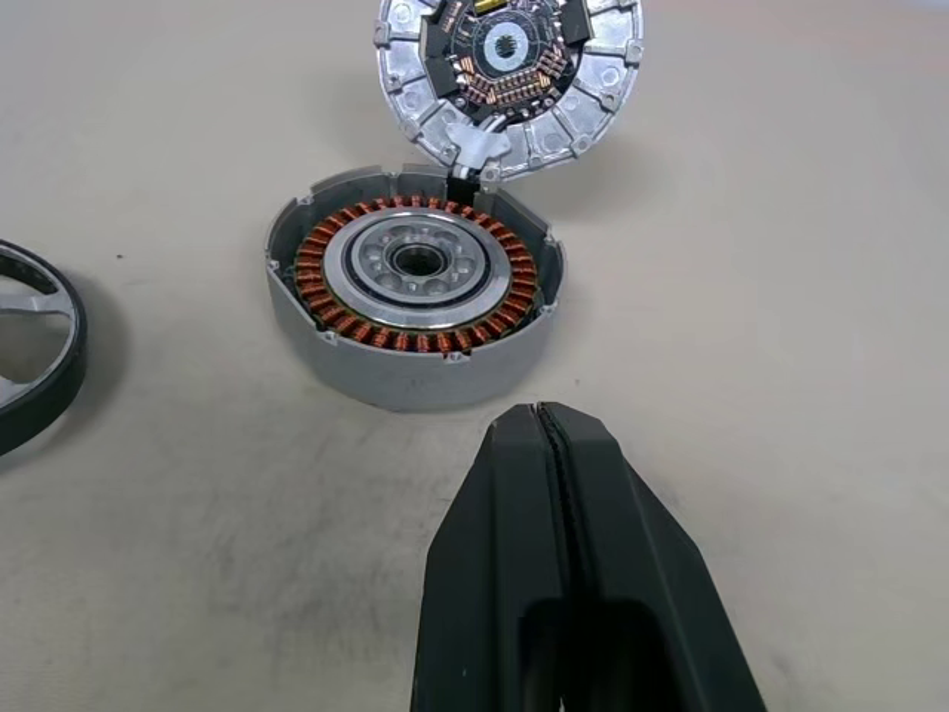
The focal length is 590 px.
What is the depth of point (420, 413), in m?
0.18
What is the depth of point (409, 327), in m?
0.17
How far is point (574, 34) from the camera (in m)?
0.20
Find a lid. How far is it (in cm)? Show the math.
Pixel: (506, 88)
Edges: (384, 91), (630, 91)
Size in pixels = 630 - 384 = 246 px
True size: about 8.8 cm
Depth = focal length * true size / size in pixels = 590 * 8.8 / 246 = 21.1 cm
